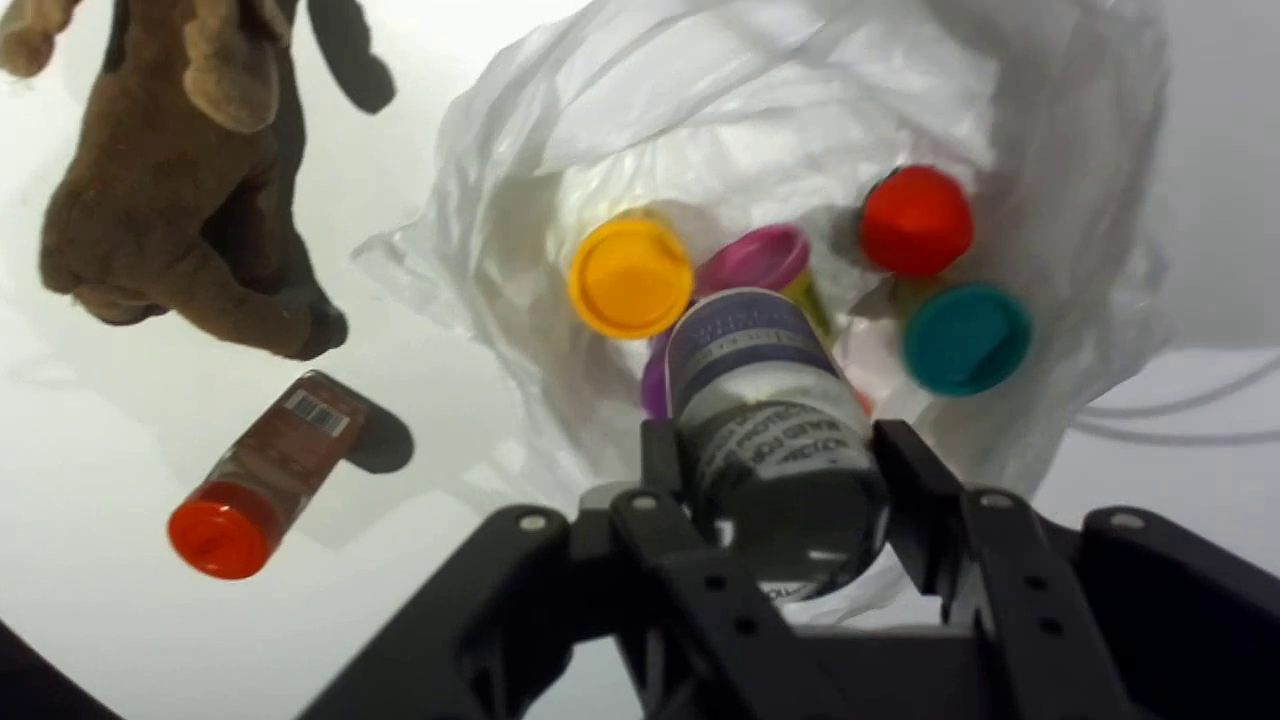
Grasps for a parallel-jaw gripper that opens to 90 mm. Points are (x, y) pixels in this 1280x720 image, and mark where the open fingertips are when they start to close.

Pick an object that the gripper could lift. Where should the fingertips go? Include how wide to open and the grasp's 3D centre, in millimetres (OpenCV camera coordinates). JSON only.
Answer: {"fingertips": [[185, 460], [314, 536]], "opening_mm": 65, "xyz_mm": [-180, 62, 337]}

